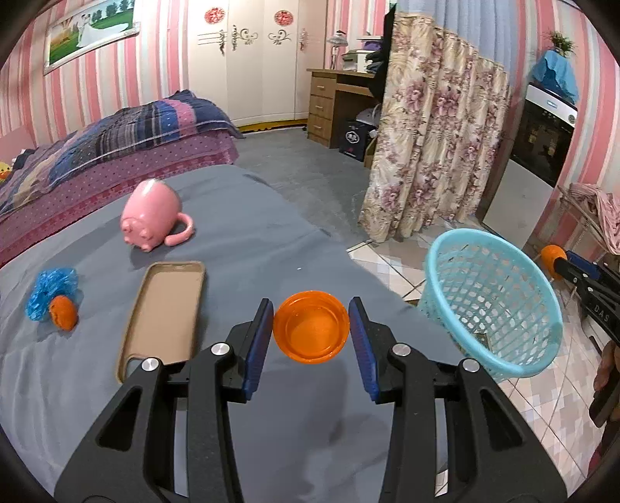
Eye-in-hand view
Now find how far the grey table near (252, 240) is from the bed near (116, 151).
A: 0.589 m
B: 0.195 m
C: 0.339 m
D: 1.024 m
D

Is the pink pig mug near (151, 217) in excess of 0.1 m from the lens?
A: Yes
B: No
A

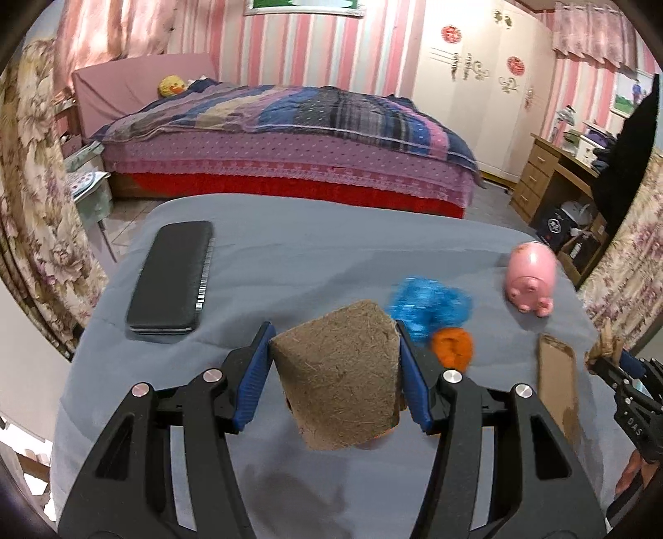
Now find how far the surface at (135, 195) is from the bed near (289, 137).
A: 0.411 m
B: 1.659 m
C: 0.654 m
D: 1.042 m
D

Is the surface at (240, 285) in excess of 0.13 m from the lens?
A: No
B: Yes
B

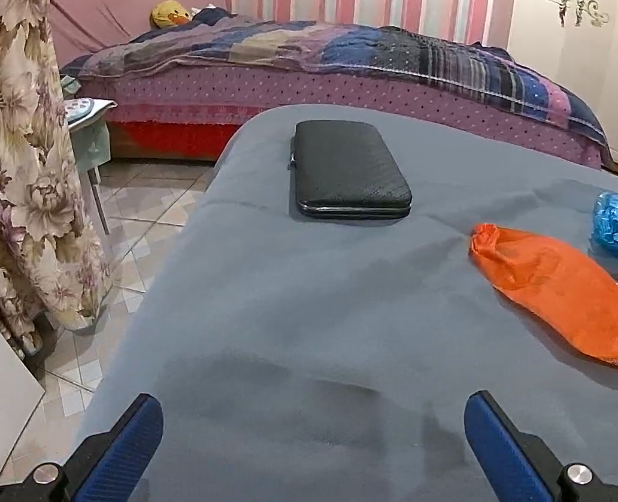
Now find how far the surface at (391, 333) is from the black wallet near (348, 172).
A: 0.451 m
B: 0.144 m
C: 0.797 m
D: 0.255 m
B

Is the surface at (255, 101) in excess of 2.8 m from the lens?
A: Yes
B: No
B

